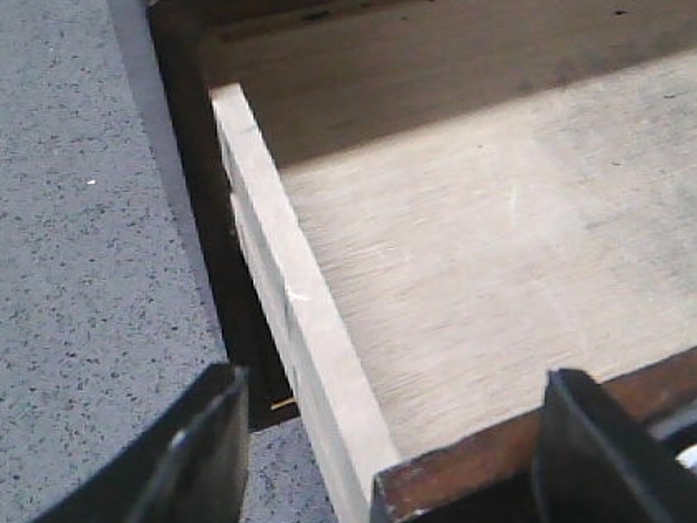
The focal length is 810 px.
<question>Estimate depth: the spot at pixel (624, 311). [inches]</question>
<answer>9.4 in</answer>
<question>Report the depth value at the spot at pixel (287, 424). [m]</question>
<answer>0.359 m</answer>
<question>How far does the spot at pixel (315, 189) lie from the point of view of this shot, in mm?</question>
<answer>269 mm</answer>
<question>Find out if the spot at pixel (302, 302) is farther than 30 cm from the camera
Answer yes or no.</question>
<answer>no</answer>
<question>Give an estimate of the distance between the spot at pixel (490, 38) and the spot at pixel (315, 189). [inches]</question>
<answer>4.0 in</answer>
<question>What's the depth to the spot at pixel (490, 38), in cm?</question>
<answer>31.2 cm</answer>
